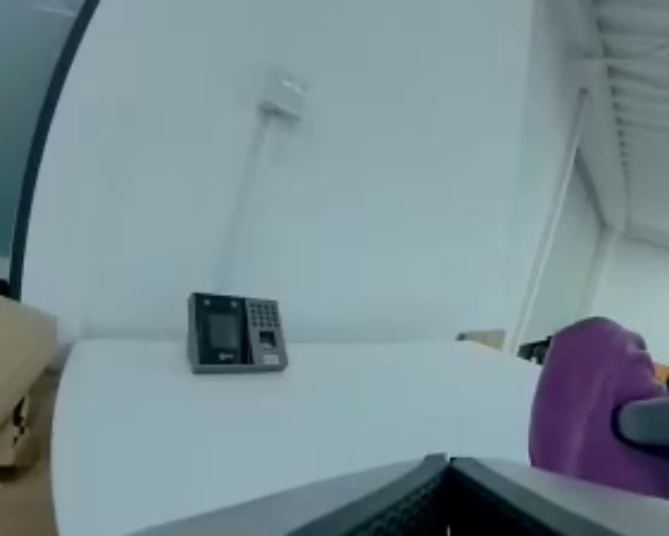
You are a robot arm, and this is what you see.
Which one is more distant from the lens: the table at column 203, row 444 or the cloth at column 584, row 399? The table
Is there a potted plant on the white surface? No, there isn't.
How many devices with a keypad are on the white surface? One
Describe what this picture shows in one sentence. A dark grey device with a screen and a keypad sits on a white surface against a pale wall, with a soft purple item at the right and part of a gripper at the bottom edge.
